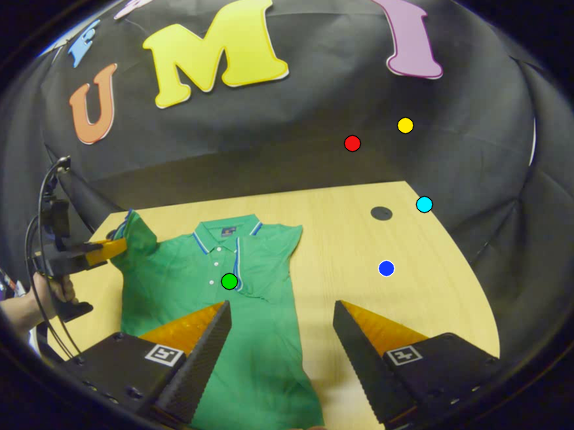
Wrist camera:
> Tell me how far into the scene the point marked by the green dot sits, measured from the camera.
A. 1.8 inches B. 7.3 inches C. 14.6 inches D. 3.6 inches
C
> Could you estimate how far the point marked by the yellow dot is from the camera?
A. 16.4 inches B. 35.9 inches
A
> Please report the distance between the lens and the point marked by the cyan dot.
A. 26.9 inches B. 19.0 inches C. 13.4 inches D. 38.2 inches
B
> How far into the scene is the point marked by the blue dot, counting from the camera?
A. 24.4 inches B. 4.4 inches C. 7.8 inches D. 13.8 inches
D
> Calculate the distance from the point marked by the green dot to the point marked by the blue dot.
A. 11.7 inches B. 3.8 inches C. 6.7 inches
A
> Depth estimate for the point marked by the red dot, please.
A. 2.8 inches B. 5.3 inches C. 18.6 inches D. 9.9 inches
C
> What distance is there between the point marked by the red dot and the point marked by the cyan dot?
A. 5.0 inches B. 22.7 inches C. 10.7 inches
C
